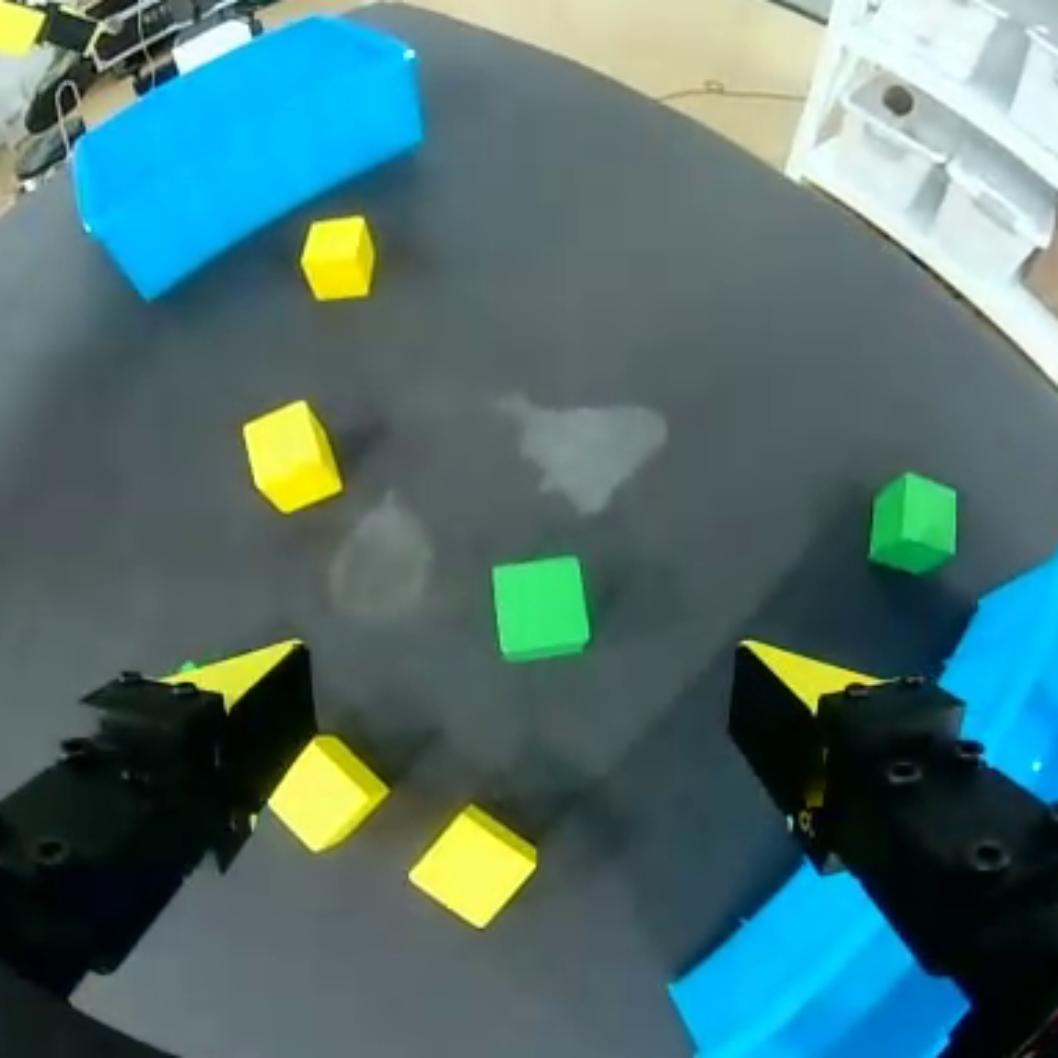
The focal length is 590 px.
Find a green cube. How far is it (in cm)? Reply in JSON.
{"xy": [540, 598], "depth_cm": 19.1}
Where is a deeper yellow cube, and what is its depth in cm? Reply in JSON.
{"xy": [338, 247], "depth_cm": 27.3}
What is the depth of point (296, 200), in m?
0.327
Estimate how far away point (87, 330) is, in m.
0.291
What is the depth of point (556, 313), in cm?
28.5
